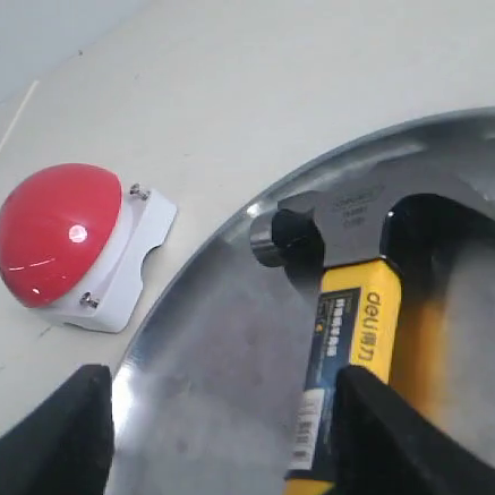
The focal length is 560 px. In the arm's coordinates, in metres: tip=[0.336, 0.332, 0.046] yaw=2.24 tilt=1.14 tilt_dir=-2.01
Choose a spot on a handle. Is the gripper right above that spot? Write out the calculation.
Handle: pixel (351, 329)
Spot straight below the gripper: (400, 469)
Gap right in the picture ≈ 0.007 m, after correcting for the viewing angle (in raw pixels, the point is left of the landing spot)
Gap up in the picture ≈ 0.033 m
Picture right, in the arm's axes = (cos(yaw), sin(yaw)) = (cos(2.24), sin(2.24)) = (-0.620, 0.784)
Picture up, in the arm's axes = (-sin(yaw), cos(yaw)) = (-0.784, -0.620)
Move = gap right × picture right + gap up × picture up = 0.007 × (-0.620, 0.784) + 0.033 × (-0.784, -0.620) = (-0.030, -0.015) m
Goal = tip + move = (0.336, 0.332) + (-0.030, -0.015) = (0.306, 0.317) m
Length of the move = √((-0.030)² + (-0.015)²) = 0.034 m
Lined up (within 0.02 m)? 0.034 ≥ 0.02, so no
